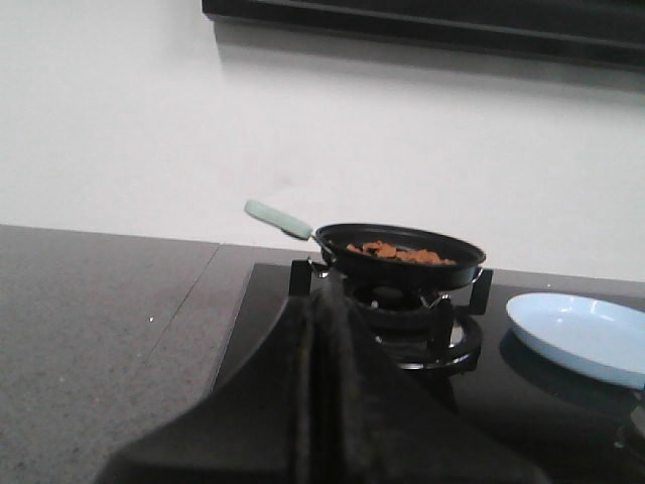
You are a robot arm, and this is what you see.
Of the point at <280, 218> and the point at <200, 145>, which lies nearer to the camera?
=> The point at <280, 218>
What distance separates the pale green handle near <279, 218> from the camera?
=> 16.3 inches
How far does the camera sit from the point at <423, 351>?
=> 16.6 inches
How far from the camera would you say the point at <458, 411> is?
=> 14.3 inches
